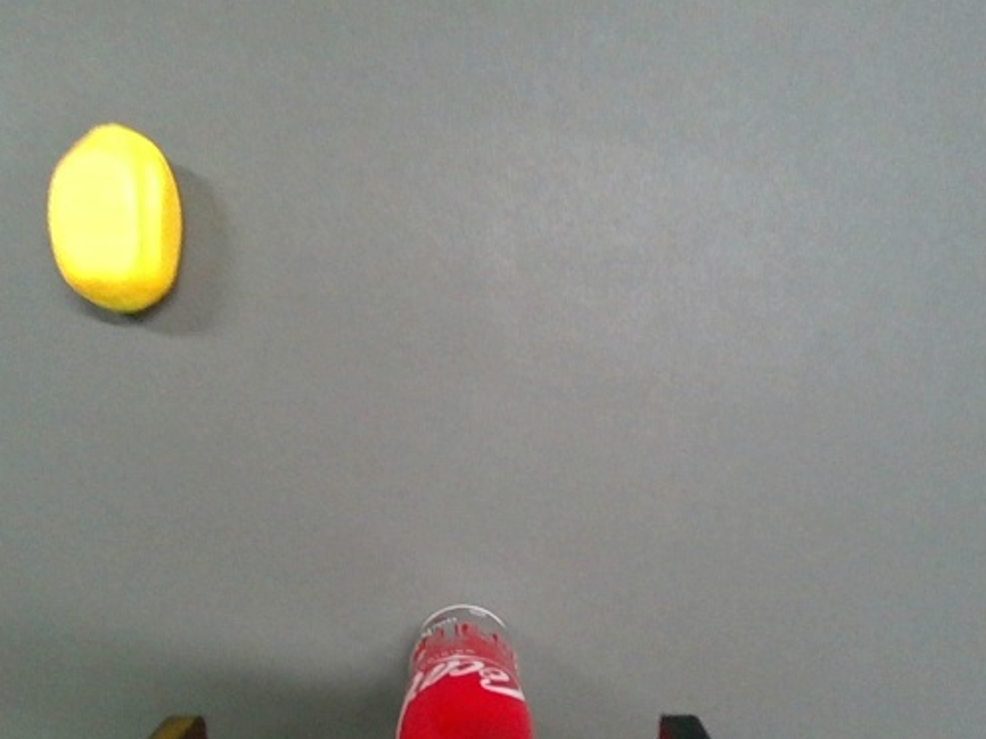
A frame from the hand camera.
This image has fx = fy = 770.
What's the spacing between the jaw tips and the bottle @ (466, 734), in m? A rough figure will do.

Approximately 0.11 meters.

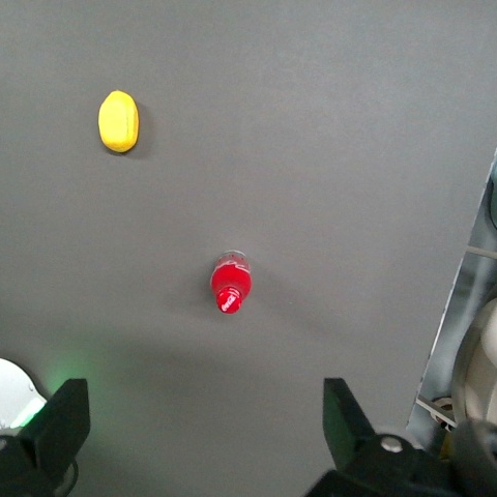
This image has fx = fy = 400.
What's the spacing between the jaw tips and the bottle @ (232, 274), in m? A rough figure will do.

Approximately 0.33 meters.

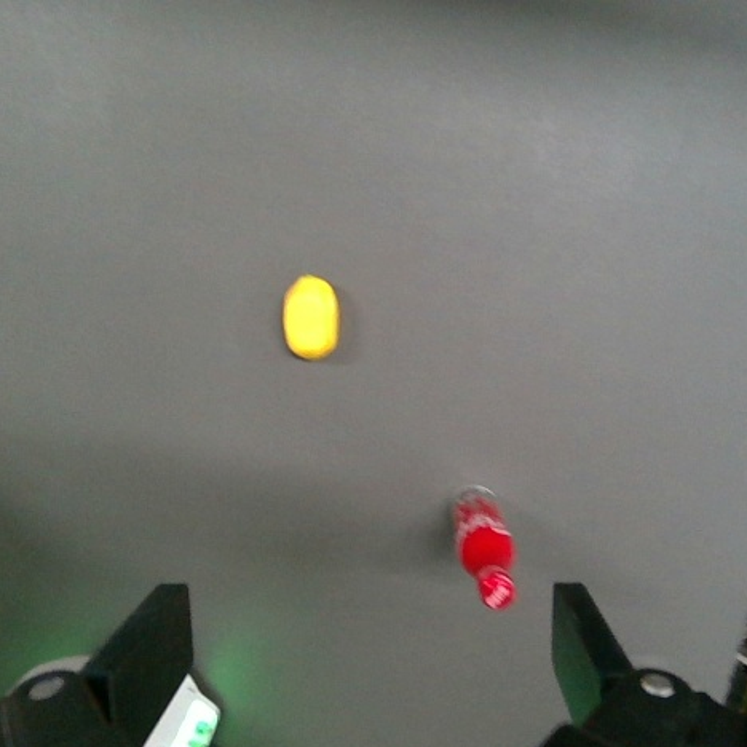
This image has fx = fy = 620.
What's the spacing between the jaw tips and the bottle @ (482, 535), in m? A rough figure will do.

Approximately 0.41 meters.

